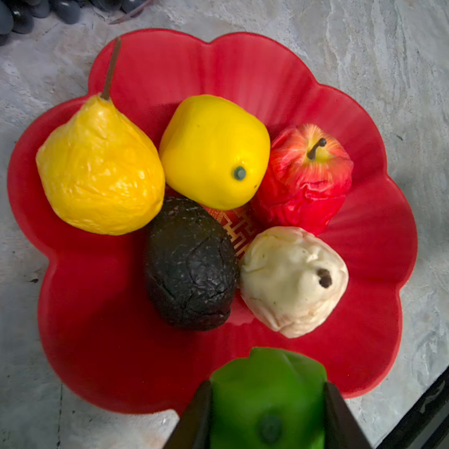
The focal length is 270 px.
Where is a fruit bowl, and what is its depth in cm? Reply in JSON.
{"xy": [135, 365], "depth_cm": 13.7}
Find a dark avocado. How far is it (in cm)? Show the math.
Pixel: (193, 269)
Edge pixels: (146, 258), (238, 269)
Apparent size = sqrt((238 - 146)^2 + (269 - 258)^2) = 93 px
True size: about 5.0 cm
Depth = focal length * true size / apparent size = 270 * 5.0 / 93 = 14.5 cm
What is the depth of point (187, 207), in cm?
16.3
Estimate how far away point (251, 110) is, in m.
0.223
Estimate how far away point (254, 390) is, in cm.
8.0
